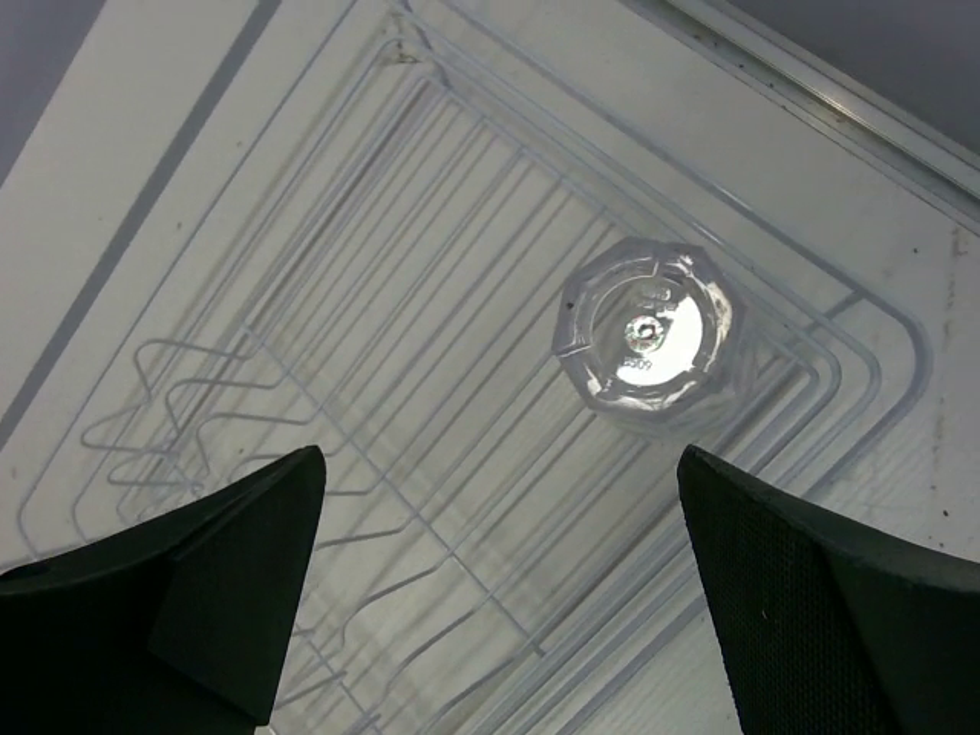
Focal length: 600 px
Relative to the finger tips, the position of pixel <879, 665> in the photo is lower.
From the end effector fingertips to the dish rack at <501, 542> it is 8 in.
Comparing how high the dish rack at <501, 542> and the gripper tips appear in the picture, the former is lower.
